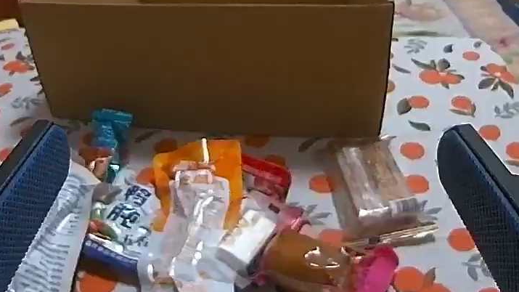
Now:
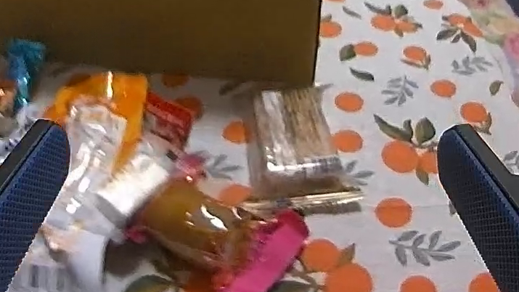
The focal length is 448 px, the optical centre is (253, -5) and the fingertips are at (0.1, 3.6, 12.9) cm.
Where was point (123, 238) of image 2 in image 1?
[246, 283]
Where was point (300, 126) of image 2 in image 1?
[380, 175]
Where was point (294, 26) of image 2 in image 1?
[365, 90]
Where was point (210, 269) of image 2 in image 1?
out of view
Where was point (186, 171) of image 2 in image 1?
[289, 221]
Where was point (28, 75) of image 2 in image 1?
[117, 142]
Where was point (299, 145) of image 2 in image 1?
[382, 191]
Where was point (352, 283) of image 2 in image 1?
out of view
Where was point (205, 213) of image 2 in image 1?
[319, 254]
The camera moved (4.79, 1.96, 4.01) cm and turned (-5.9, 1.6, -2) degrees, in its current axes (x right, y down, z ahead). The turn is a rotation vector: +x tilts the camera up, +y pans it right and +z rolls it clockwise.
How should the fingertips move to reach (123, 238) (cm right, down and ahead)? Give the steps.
Match in image 1: (246, 283)
Lens distortion: too large to triangulate
Depth ≈ 18.6 cm
Right of the camera ≈ -6.3 cm
Down from the camera ≈ 11.7 cm
From the fingertips = (right, down, depth) - fingertips = (-6.3, 11.7, 18.6) - (0.1, 3.6, 12.9) = (-6.4, 8.1, 5.7) cm
Would the fingertips close on that exact spot? no
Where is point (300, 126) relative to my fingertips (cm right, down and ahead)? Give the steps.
Match in image 1: (380, 175)
Lens distortion: too large to triangulate
Depth ≈ 25.5 cm
Right of the camera ≈ 2.8 cm
Down from the camera ≈ 7.7 cm
From the fingertips = (right, down, depth) - fingertips = (2.8, 7.7, 25.5) - (0.1, 3.6, 12.9) = (2.7, 4.1, 12.6) cm
Would the fingertips close on that exact spot? no
